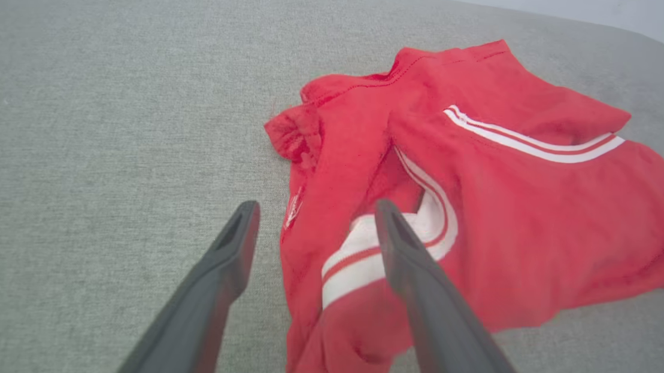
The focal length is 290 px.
- What distance separates pixel column 81, row 119 from the camera?
A) 10.8 inches
B) 15.4 inches
C) 21.9 inches
D) 7.6 inches
- D
- Report the depth value at pixel column 531, row 292.
A) 22.1 inches
B) 5.7 inches
C) 11.2 inches
- B
- Can you tell how far pixel column 120, row 7 is from the camera?
A) 18.0 inches
B) 11.0 inches
- B
- Along the viewing direction, how far away is pixel column 531, row 34?
A) 14.1 inches
B) 82.3 inches
C) 45.7 inches
D) 25.4 inches
- A
- Tell me the distance from the viewpoint to pixel column 528, row 367.
A) 3.6 inches
B) 1.2 inches
C) 2.1 inches
D) 6.3 inches
- D
